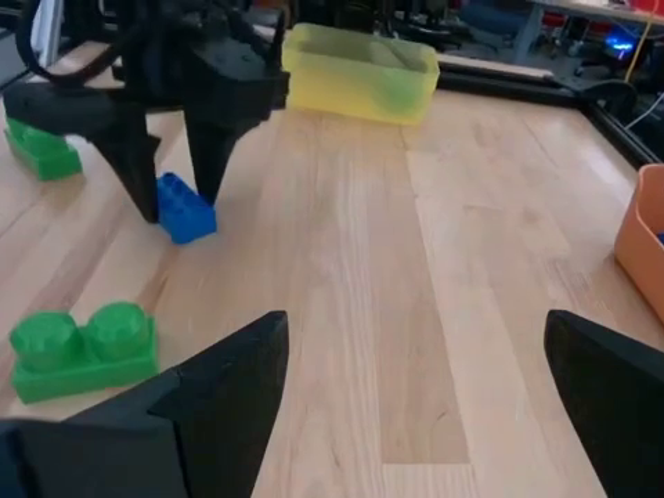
Query: Tell me whether the blue studded plastic brick at x=187, y=219 needs to go down or up in the image to reach the green block at x=76, y=358.
Result: Down.
Query: Quick one: is the blue studded plastic brick at x=187, y=219 right or left of the gripper in the frame?
Result: Left.
Query: Which lateral direction decreases the gripper's distance from the green block at x=76, y=358?
Result: Left.
Query: gripper goes 5 centimetres forward, fingertips short of the green block at x=76, y=358? Write 1 for yes and 0 for no.
Result: 1
Query: Quick one: is the green block at x=76, y=358 farther from the lens than the blue studded plastic brick at x=187, y=219, or closer?
Result: Closer.
